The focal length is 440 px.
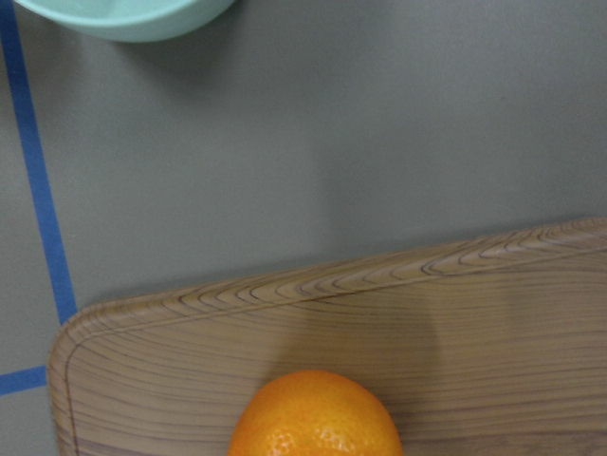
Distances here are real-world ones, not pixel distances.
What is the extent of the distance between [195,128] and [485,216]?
0.150 meters

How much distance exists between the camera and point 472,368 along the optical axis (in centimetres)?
19.9

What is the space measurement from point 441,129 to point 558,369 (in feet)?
0.404

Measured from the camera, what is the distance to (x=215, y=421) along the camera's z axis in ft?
0.669

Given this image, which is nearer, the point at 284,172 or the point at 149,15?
the point at 149,15

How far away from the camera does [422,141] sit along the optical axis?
0.719ft

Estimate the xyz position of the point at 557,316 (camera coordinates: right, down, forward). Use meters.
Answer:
(0.115, 0.039, 0.200)

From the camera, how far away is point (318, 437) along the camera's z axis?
6.23 inches

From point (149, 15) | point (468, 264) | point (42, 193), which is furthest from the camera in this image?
point (42, 193)

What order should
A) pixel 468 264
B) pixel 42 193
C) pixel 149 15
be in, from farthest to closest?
pixel 42 193 > pixel 468 264 > pixel 149 15

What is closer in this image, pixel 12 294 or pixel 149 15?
pixel 149 15

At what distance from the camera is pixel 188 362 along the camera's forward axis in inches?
8.11

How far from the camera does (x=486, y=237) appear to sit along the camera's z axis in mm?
212

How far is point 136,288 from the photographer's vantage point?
0.220 meters

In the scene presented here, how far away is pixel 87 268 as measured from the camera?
0.222 metres

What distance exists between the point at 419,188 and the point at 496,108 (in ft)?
0.181

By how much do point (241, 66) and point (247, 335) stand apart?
13.3cm

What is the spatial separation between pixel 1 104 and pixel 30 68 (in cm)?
2.4

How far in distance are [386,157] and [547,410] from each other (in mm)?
137

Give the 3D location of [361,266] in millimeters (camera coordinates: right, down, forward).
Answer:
(27, 17, 208)

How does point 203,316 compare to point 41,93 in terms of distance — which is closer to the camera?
point 203,316

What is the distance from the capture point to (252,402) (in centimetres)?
18.3

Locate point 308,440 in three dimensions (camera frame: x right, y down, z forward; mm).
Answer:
(2, 75, 158)
